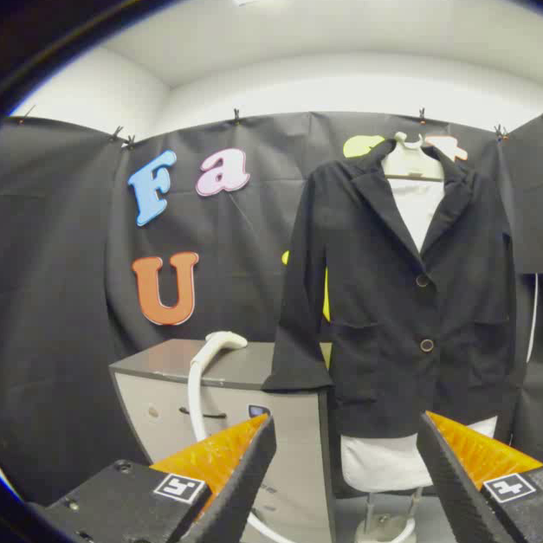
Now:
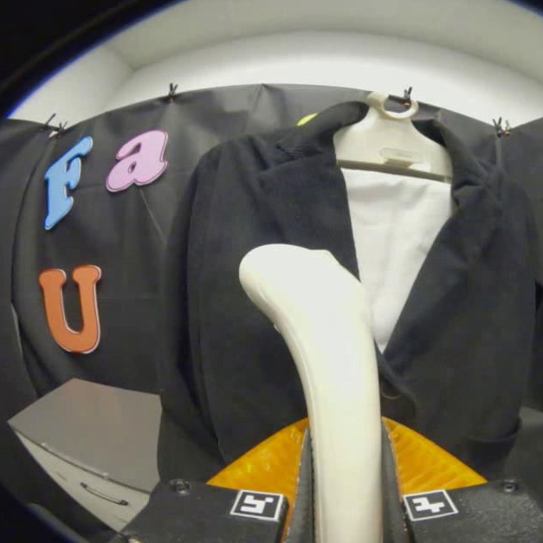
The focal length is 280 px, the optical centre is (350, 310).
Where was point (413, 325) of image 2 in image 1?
[430, 250]
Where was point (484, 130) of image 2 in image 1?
[487, 137]
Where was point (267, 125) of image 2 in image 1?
[321, 145]
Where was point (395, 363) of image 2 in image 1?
[423, 268]
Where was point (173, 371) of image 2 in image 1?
[301, 286]
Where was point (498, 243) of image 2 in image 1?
[472, 212]
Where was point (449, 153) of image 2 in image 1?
[442, 166]
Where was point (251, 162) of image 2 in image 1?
[342, 176]
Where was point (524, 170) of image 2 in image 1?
[520, 166]
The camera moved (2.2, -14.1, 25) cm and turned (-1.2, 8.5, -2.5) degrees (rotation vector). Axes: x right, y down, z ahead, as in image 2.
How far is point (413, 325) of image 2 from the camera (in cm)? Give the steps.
Match in image 1: (430, 250)
Lens distortion: too large to triangulate
Depth by eye ≈ 23.3 cm
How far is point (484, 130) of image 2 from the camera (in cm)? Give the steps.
Match in image 1: (487, 137)
Lens distortion: too large to triangulate
Depth by eye ≈ 77.0 cm
